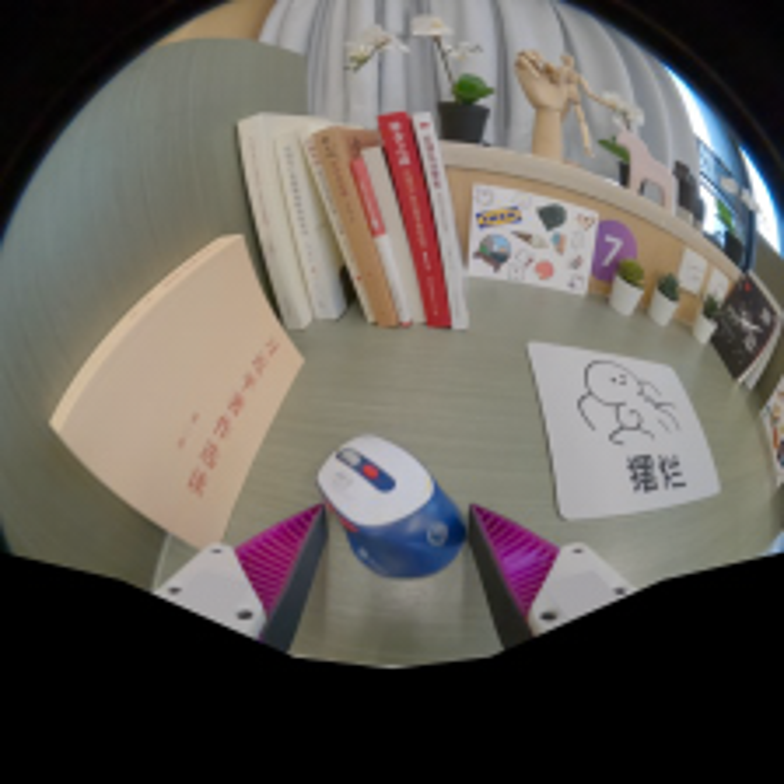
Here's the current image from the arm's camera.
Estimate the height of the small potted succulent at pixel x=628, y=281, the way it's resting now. Approximately 3.3in.
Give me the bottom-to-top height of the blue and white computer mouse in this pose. Approximately 1.6in.
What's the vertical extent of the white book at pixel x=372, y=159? Approximately 7.6in.
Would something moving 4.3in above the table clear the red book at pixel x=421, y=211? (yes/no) No.
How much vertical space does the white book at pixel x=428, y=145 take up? Approximately 8.7in.
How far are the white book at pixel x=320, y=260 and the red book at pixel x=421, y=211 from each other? Approximately 4.8in.
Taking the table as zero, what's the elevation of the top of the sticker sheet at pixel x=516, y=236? Approximately 5.3in.
